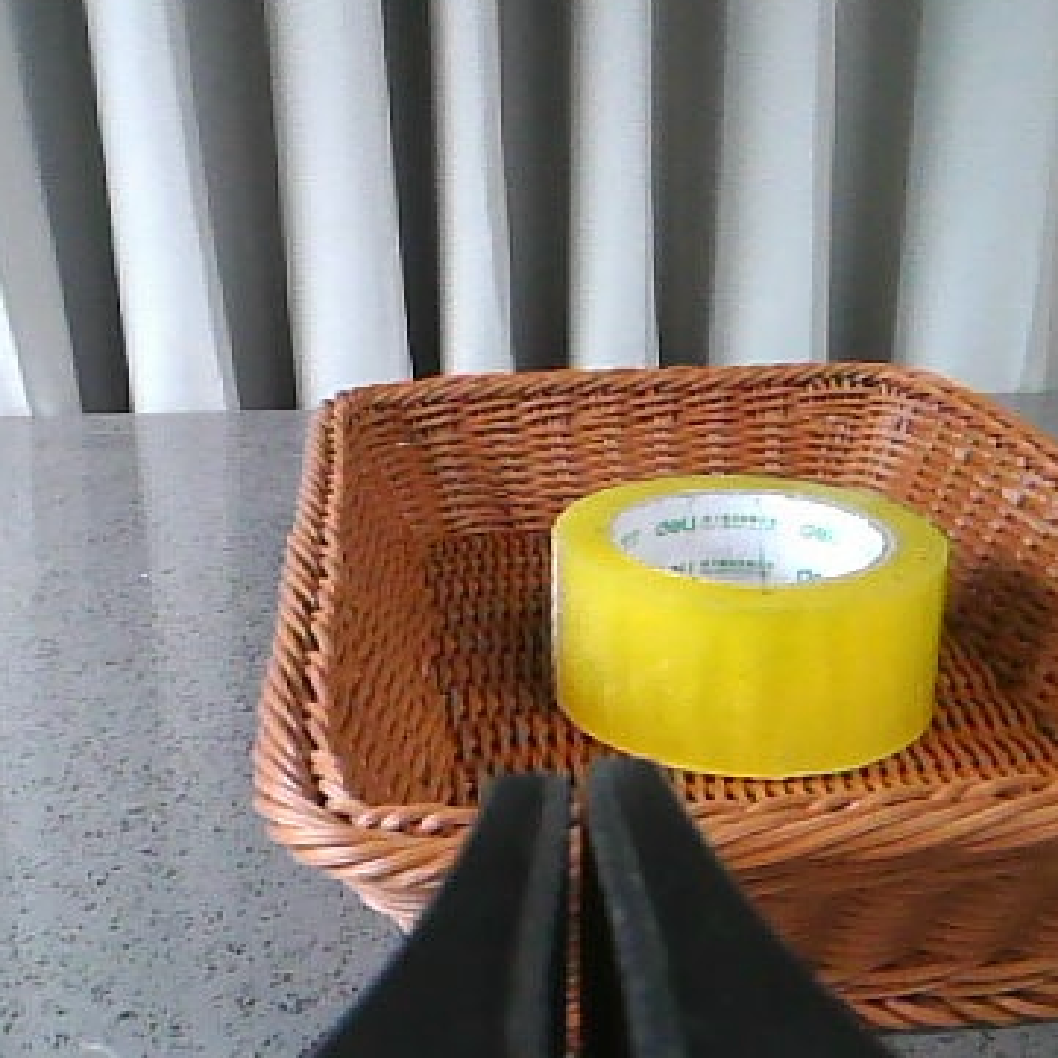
The estimated depth of the tape from the camera is 35.8 centimetres.
The width across the tape works out to 10.3 centimetres.
